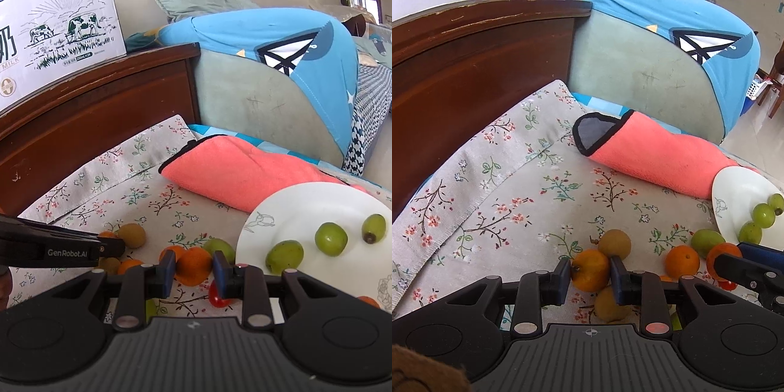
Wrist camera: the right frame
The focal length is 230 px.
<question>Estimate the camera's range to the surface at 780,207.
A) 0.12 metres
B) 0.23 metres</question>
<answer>B</answer>
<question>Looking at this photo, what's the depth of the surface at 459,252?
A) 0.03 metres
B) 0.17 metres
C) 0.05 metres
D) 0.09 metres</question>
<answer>B</answer>
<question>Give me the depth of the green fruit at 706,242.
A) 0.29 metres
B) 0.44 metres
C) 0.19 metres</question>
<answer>C</answer>
